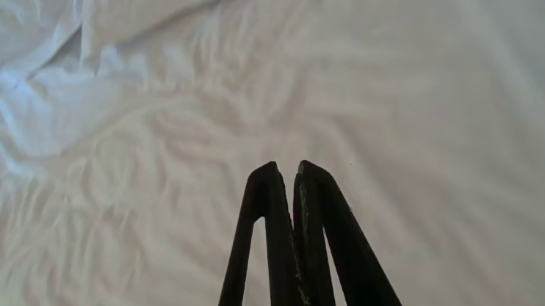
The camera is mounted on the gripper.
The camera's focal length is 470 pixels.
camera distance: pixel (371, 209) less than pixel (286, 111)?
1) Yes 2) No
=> 1
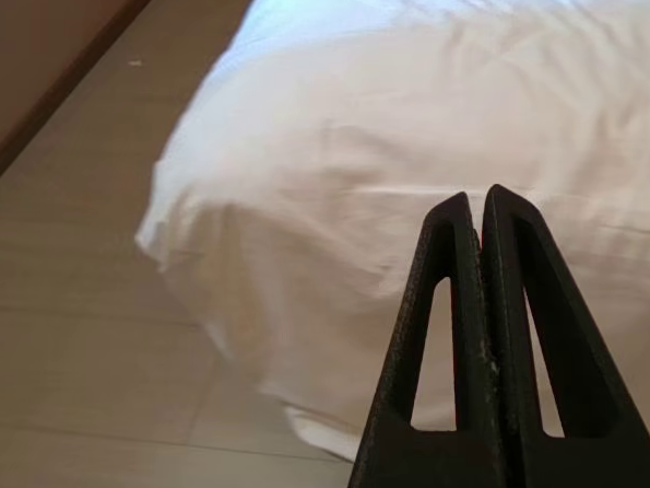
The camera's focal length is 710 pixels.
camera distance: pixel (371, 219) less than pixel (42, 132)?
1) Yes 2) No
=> 1
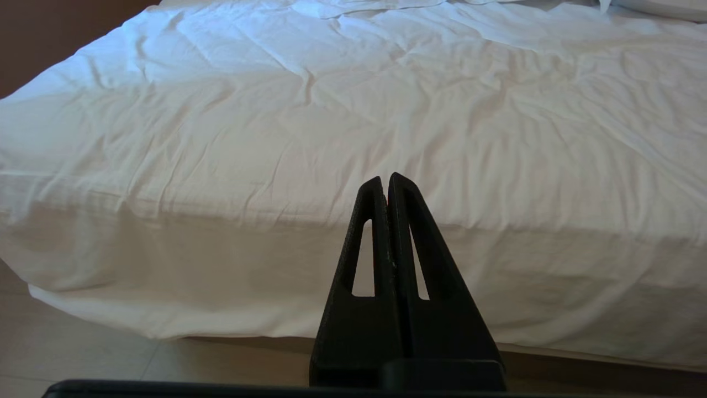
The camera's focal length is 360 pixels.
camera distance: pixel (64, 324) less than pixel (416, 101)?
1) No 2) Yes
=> 1
